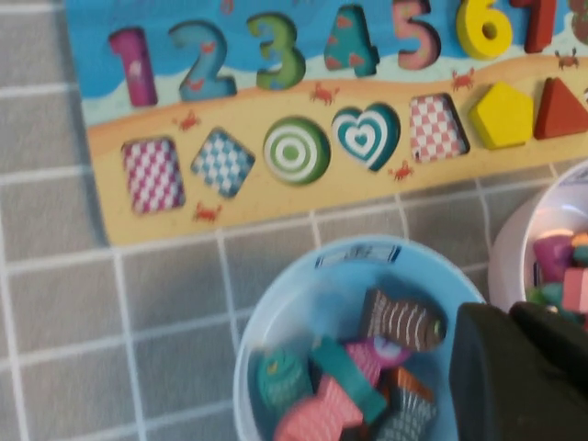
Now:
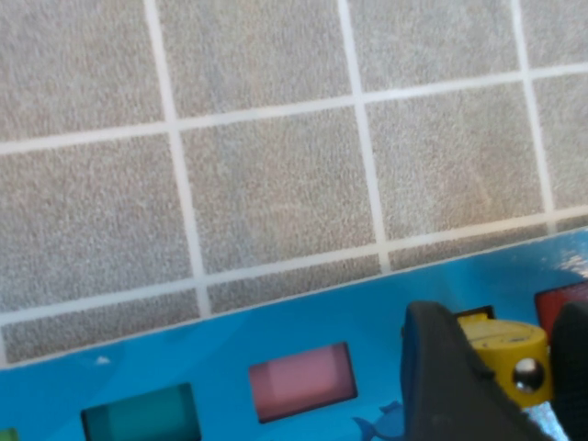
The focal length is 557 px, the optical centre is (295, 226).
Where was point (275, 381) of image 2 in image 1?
out of view
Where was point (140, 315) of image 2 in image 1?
out of view
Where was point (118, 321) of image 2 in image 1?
out of view
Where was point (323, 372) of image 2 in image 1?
out of view
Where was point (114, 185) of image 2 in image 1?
out of view
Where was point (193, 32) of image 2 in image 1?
out of view
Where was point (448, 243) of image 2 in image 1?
out of view
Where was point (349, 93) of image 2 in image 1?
out of view
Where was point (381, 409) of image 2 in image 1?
out of view
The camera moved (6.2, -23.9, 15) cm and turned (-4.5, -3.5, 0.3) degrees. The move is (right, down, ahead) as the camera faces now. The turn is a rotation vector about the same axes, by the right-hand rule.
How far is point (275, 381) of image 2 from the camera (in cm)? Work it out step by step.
Same point in image 1: out of view, so can't triangulate
Depth ≈ 13.8 cm
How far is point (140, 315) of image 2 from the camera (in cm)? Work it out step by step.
Same point in image 1: out of view, so can't triangulate
Depth ≈ 13.8 cm
